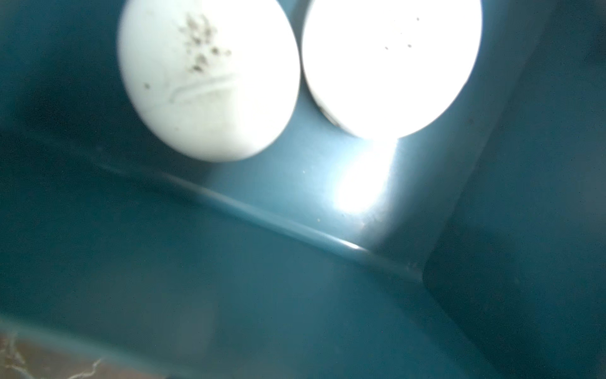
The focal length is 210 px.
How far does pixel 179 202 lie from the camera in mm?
76

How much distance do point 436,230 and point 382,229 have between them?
23mm

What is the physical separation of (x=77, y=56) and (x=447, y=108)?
0.439 feet

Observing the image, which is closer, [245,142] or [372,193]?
[245,142]

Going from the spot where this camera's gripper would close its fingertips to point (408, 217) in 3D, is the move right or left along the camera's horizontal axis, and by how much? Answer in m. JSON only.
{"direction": "right", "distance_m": 0.044}

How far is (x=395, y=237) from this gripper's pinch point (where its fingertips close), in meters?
0.050

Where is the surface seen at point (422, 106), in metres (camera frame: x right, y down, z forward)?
(0.037, -0.024, 0.065)

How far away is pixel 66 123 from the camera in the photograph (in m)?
0.076

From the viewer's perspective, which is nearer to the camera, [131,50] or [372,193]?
[131,50]

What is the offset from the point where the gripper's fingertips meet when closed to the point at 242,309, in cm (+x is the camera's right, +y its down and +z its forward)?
(-1.2, -2.7, -5.2)

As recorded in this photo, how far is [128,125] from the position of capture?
77 millimetres

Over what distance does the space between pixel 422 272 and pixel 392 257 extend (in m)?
0.015

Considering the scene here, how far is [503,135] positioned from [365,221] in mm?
58

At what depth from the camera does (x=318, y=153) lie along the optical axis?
83 millimetres

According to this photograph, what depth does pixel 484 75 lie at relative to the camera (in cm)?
7.8

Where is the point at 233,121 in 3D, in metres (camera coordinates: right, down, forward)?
(-0.020, -0.018, 0.060)

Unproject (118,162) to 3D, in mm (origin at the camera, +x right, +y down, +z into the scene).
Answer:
(-68, -9, 79)

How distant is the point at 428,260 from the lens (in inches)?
3.55

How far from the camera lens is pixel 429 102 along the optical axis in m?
0.065

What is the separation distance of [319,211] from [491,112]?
0.244 ft

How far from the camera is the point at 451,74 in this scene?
0.063m

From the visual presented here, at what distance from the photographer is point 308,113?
0.080 m

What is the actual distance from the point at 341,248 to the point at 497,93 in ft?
0.265
